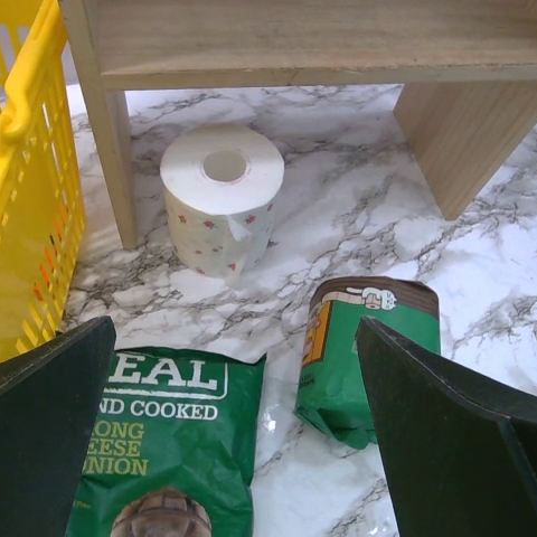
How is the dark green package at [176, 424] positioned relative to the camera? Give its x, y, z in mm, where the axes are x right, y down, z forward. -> (-61, 120, 349)
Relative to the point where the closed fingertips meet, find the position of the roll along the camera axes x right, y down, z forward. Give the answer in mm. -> (-23, -114, 254)
